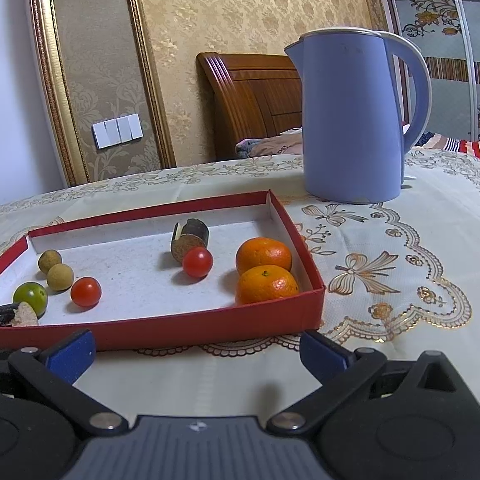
Question: To make the tall lilac kettle bump the red cherry tomato seen at (197, 261) by a sideways shove, should the shove go rightward or leftward, as the camera sees it?
Answer: leftward

Question: Split the photo with one vertical cut so the red cherry tomato seen at (197, 261) and the tall lilac kettle land in different parts: is the red cherry tomato seen at (197, 261) in the left or right part?
Answer: left

Question: A graduated filter darkens the photo progressively toward its bottom edge. Which of the tall lilac kettle or the orange seen at (267, 282) gets darkened more?
Answer: the orange

Question: Would the part of the red-rimmed white tray seen at (151, 306) be in the half of this photo touching the neighbouring image if the neighbour went on the left?
Answer: yes

Question: Does the right side of the frame lie nearer to the red-rimmed white tray seen at (151, 306) than the left side does?
Answer: no

Question: If a camera held a short fixed distance away must tile images to capture a whole object, which of the tall lilac kettle or the red cherry tomato seen at (197, 261) would need fewer tiles?
Answer: the red cherry tomato

